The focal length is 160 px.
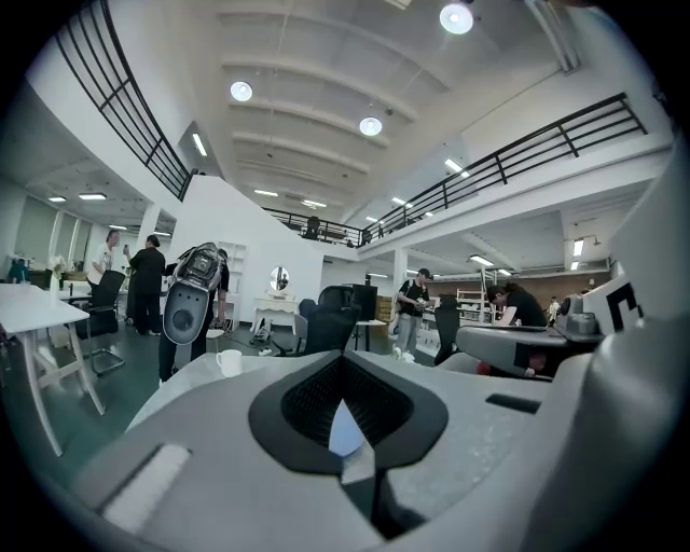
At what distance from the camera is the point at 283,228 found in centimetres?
382.5

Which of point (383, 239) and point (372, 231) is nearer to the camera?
point (383, 239)

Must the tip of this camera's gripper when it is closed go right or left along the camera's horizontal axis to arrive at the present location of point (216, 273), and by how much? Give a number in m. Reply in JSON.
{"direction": "left", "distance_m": 1.075}

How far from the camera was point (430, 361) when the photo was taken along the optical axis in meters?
2.67

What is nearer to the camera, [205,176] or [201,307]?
[201,307]

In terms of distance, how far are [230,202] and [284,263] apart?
6.645ft

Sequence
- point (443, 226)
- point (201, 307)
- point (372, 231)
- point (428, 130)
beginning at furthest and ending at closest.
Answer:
point (372, 231)
point (428, 130)
point (443, 226)
point (201, 307)

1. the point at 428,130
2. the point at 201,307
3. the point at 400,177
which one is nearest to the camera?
the point at 201,307

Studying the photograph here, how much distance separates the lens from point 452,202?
2862 mm

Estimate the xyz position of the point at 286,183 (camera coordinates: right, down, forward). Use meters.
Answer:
(-2.401, -3.800, 6.325)

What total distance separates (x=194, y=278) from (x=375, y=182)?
20.511ft

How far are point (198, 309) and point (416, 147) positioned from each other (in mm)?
6123

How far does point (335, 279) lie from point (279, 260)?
8.410ft

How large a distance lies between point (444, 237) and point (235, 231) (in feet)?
14.88

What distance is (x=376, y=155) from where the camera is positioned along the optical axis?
5088 millimetres

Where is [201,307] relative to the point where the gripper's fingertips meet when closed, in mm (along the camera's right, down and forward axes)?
(-1097, 230, 899)

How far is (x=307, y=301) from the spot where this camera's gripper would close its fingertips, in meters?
3.86

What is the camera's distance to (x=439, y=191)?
326.9cm

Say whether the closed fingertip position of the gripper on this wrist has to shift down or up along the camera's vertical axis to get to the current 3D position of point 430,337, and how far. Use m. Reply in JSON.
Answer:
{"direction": "down", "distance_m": 1.805}

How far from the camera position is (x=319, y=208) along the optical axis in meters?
7.69

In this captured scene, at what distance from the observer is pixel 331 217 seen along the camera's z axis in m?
8.00

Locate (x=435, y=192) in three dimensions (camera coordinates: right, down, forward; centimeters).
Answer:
(229.8, -195.0, 344.3)

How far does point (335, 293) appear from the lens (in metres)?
1.16

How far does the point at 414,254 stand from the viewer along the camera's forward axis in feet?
14.96

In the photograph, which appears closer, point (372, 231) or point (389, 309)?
point (389, 309)

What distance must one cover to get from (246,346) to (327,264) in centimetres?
391.7

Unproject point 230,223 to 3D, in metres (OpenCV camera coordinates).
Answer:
(-2.601, -1.114, 3.270)
